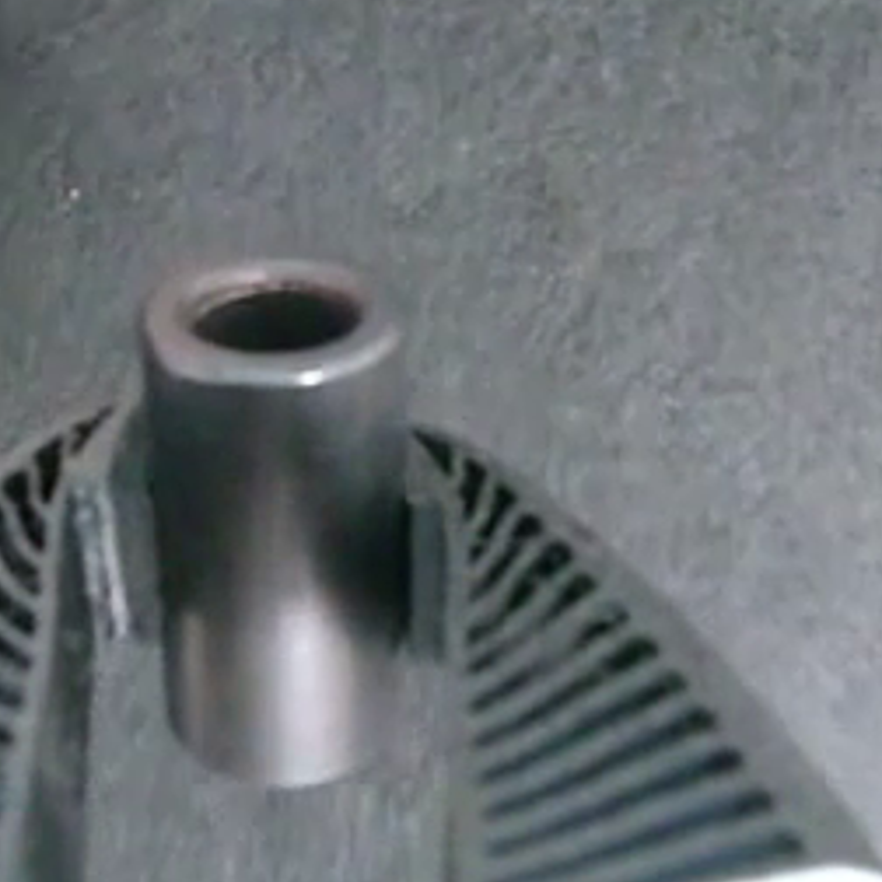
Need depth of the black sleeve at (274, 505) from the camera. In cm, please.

approx. 11.9 centimetres

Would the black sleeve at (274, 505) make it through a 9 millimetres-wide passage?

no

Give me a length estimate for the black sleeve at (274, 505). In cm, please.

approx. 4.3 centimetres

